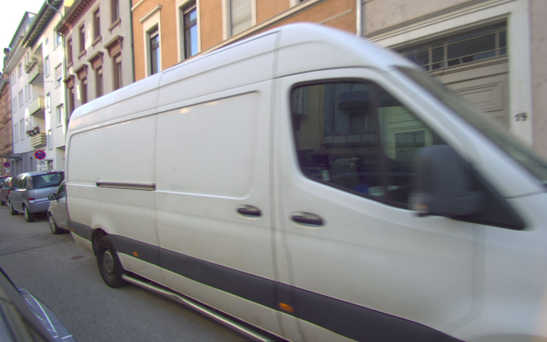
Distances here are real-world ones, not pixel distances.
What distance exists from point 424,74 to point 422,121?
0.74ft

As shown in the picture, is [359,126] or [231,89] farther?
[231,89]

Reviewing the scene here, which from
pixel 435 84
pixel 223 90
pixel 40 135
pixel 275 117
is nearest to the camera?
pixel 435 84

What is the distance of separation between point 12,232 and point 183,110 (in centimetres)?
852

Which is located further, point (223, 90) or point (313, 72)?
point (223, 90)

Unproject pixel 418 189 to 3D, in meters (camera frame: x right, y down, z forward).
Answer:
(0.77, 0.09, 1.46)

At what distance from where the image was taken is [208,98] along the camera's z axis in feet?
7.34

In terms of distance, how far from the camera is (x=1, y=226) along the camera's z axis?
8.62 meters

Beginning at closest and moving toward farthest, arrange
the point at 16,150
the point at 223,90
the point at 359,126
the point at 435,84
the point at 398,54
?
the point at 435,84 → the point at 398,54 → the point at 359,126 → the point at 223,90 → the point at 16,150

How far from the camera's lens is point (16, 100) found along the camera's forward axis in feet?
102

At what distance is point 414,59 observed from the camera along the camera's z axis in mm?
1494

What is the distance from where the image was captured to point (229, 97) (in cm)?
226

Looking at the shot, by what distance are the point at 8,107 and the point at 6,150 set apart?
5543 millimetres

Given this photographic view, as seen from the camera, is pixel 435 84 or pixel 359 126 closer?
pixel 435 84

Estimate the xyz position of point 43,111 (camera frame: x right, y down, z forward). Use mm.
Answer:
(-18589, -4726, 23397)

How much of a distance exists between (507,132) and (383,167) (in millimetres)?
529

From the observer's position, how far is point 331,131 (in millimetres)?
1702

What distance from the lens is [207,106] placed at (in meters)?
2.27

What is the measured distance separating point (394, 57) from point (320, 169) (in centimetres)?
72

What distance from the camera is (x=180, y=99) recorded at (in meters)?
2.64

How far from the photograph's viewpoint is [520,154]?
1193mm

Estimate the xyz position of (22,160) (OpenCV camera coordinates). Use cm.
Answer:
(-2425, -95, 2794)

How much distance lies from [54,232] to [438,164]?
8816mm
